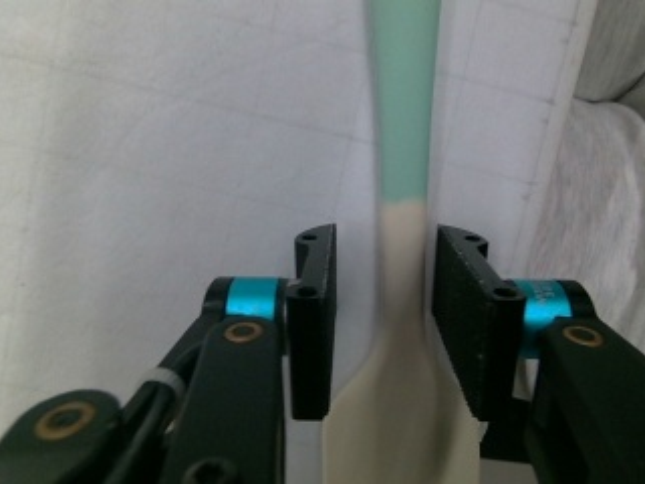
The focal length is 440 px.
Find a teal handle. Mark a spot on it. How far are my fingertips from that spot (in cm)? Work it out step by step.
Where the fingertips would meet: pixel (382, 271), depth ≈ 11.4 cm
Teal handle: pixel (406, 122), depth ≈ 10.6 cm
Ahead = object depth − fingertip depth = 10.6 − 11.4 = -0.8 cm
Right of the fingertips ≈ 0.5 cm
Down from the fingertips ≈ -3.6 cm
Straight-line distance = √(ahead² + right² + down²) = √((-0.8)² + 0.5² + (-3.6)²) = 3.7 cm
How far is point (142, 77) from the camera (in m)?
0.103
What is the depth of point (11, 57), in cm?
10.1
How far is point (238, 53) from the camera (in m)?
0.104
